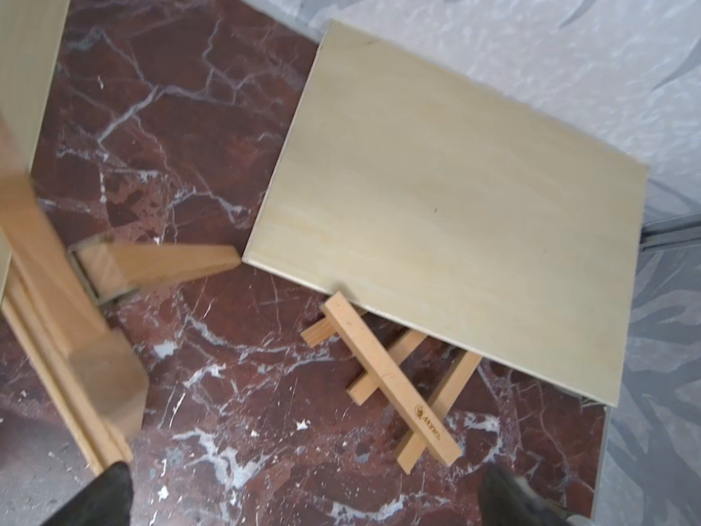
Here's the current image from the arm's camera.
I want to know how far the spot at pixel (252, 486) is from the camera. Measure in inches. 12.7 in
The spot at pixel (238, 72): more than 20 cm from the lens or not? Yes
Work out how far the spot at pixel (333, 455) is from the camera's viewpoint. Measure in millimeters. 360 mm
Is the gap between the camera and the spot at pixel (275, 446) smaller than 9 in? No
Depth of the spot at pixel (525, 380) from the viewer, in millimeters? 470 mm
